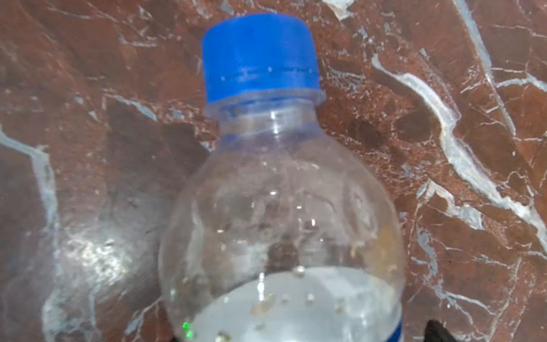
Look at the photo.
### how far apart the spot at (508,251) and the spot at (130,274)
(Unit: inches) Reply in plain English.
The distance separating the spot at (508,251) and the spot at (130,274) is roughly 6.3 in.

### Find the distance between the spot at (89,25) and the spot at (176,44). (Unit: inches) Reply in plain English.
Straight-line distance, the spot at (89,25) to the spot at (176,44): 1.0 in.

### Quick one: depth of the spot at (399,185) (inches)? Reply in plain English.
Relative to the camera, the spot at (399,185) sits at a depth of 4.8 in.

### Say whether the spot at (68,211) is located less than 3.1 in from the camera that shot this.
No.

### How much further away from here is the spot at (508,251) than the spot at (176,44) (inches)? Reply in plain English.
Taking the spot at (176,44) as the reference, the spot at (508,251) is farther away by 0.9 in.

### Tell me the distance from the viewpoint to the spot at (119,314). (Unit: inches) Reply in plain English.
The distance from the camera to the spot at (119,314) is 4.3 in.

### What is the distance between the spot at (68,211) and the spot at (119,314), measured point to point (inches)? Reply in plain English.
The actual distance between the spot at (68,211) and the spot at (119,314) is close to 1.4 in.

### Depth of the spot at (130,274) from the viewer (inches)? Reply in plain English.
The depth of the spot at (130,274) is 4.3 in.

